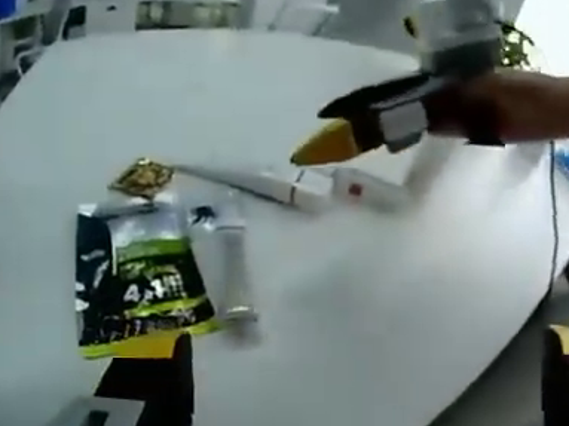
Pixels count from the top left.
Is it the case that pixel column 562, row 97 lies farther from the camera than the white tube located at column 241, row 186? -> no
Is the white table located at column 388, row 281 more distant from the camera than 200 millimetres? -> yes
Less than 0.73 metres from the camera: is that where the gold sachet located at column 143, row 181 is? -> yes
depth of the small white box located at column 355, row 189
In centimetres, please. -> Looks like 36.4 centimetres.
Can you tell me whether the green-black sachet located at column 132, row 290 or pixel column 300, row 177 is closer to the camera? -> I'd say the green-black sachet located at column 132, row 290.
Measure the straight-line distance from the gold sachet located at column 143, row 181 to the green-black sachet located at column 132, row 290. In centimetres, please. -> About 14.2 centimetres apart.
